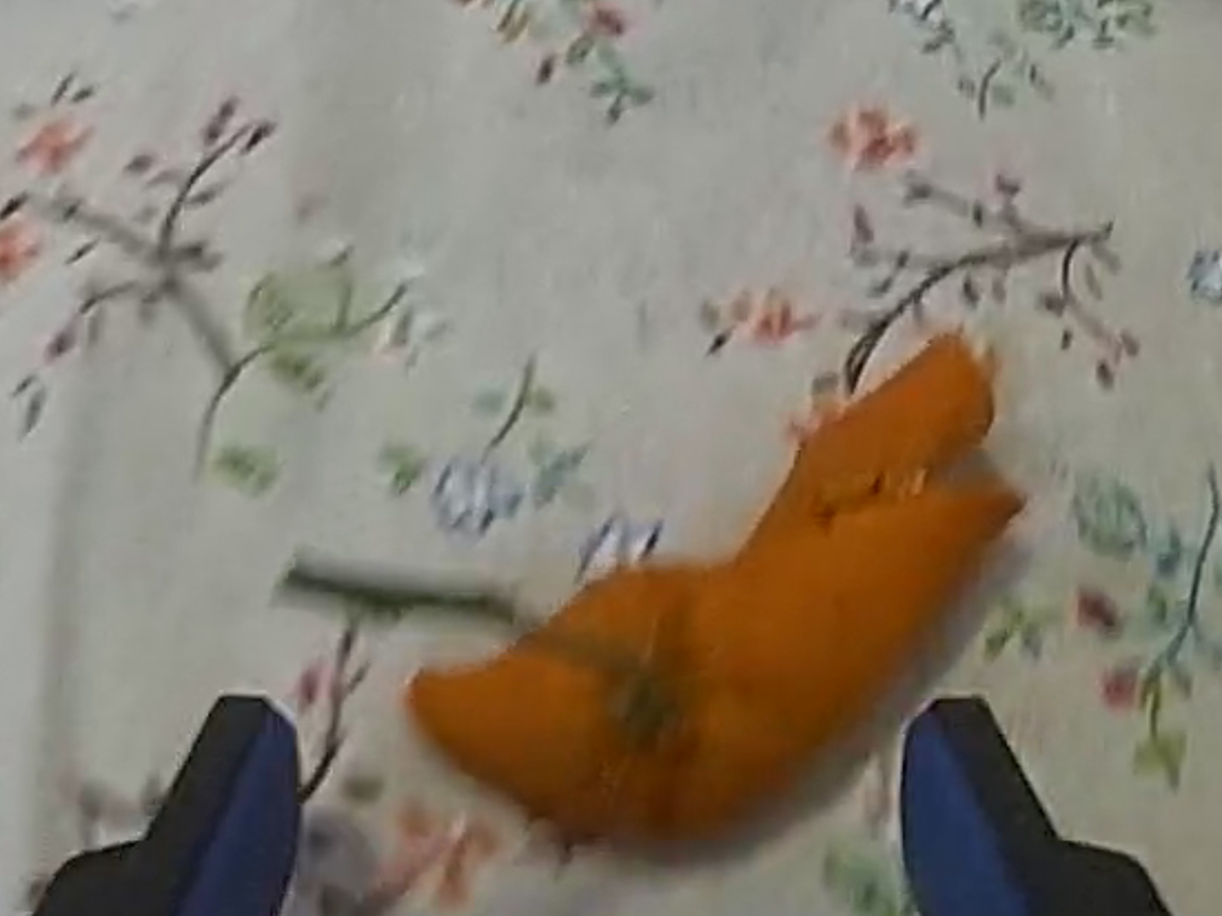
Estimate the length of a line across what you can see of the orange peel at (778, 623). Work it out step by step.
Real span ≈ 6.3 cm
Edge pixels: (504, 802), (1004, 476)
Span in the image = √((1004 − 504)² + (802 − 476)²) = 597 px
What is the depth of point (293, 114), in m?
0.182
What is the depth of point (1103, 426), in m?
0.162
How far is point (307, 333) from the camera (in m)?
0.164
